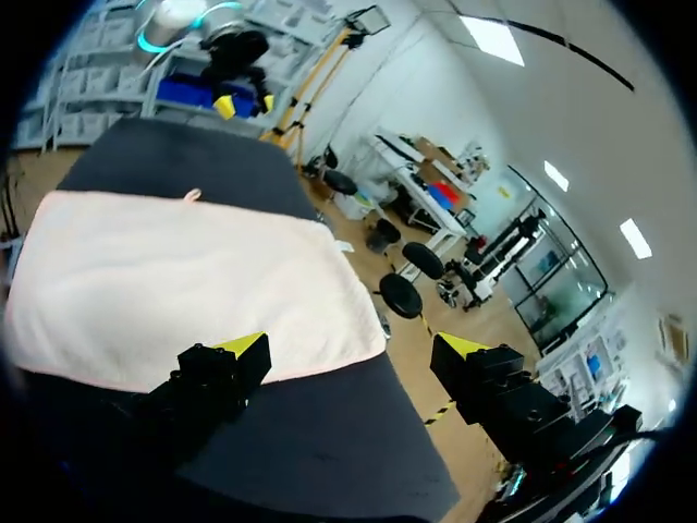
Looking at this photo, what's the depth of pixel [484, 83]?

217.0 cm from the camera.

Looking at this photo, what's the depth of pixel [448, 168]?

294.0 cm from the camera.

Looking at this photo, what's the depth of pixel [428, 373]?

143.3 cm from the camera.

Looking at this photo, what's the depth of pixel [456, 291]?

243.4 cm from the camera.

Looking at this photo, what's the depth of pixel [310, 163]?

241.0 cm from the camera.

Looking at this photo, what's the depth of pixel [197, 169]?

42.5 cm from the camera.

